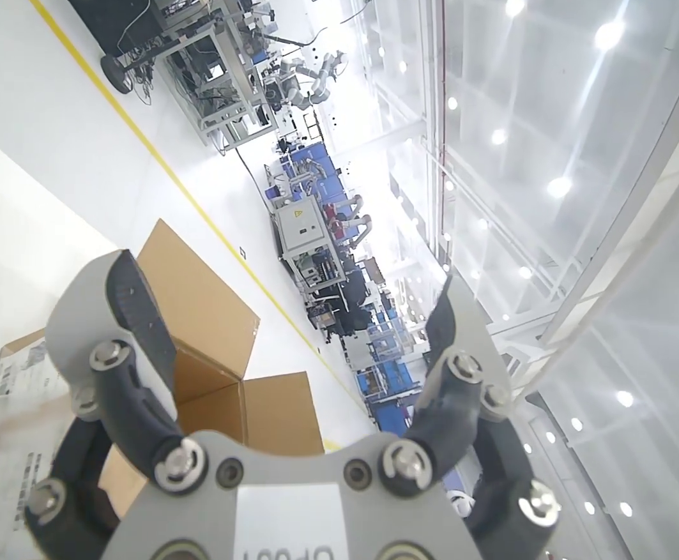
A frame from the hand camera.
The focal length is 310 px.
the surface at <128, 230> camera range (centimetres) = 150
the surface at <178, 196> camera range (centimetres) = 217
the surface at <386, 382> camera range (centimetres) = 664
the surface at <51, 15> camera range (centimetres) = 128
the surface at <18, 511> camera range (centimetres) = 19
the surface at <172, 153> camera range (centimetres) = 230
